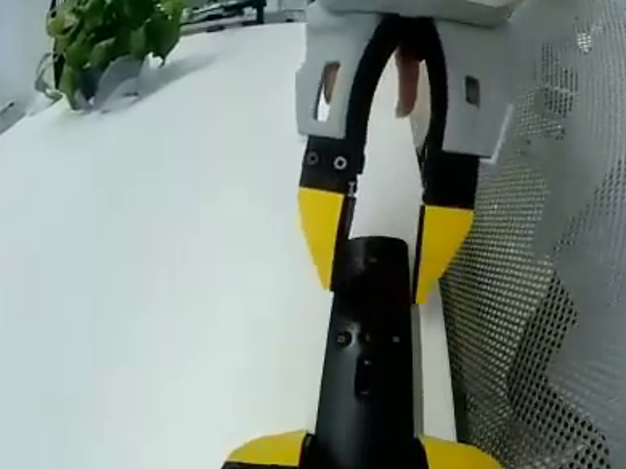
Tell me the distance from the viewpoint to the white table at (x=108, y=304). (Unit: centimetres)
Maybe 18 cm.
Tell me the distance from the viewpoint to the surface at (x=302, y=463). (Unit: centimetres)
Maybe 8 cm.
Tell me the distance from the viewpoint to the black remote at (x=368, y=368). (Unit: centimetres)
Maybe 13 cm.
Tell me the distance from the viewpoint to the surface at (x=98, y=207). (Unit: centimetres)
Maybe 27 cm.
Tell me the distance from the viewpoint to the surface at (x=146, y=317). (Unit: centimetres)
Maybe 18 cm.
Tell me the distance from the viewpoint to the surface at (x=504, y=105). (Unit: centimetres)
Maybe 12 cm.
